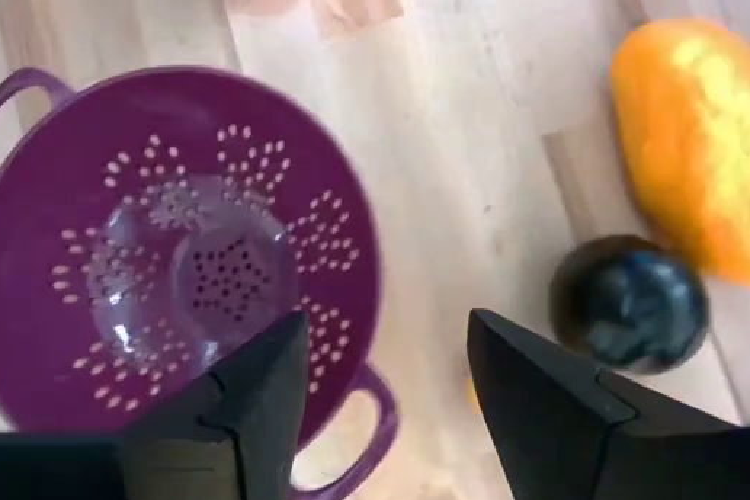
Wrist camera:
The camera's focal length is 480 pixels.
If the camera turned toward the dark ball and badly overshot, from which edge of the view would the dark ball leave, left or right?
left
If the gripper shifted slightly left, as seen from its camera, would its distance to the dark ball become larger or smaller?
larger
